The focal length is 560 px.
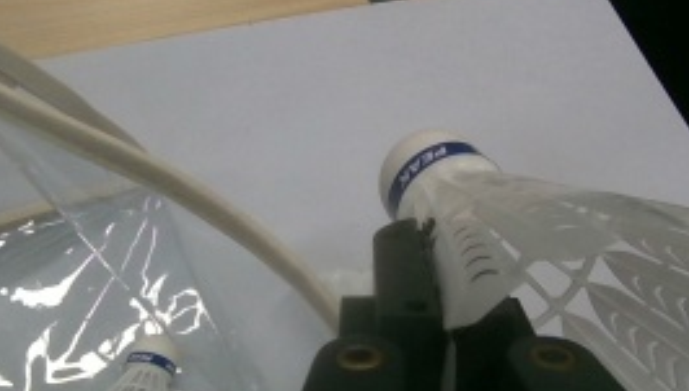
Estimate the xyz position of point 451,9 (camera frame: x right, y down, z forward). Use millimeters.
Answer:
(97, -167, 512)

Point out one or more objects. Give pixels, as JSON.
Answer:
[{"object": "shuttlecock", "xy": [542, 244]}]

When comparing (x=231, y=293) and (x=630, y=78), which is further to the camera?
(x=630, y=78)

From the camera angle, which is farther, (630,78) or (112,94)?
(630,78)

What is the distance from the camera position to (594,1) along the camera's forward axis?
0.597 metres

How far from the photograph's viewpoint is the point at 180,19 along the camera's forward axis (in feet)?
1.417

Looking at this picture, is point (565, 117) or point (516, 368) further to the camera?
point (565, 117)

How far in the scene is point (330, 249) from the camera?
14.80 inches

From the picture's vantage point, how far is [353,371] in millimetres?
69

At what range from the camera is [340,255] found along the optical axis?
0.377 meters

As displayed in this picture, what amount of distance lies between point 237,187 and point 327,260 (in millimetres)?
76

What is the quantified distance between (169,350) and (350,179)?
0.563ft

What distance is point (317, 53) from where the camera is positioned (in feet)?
1.436

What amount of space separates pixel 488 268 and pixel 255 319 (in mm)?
268

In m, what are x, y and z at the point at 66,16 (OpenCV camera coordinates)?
(-0.190, -0.122, 0.399)

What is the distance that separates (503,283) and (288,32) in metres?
0.380

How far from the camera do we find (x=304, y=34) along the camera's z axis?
44.0 cm

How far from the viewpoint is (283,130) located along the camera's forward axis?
400mm
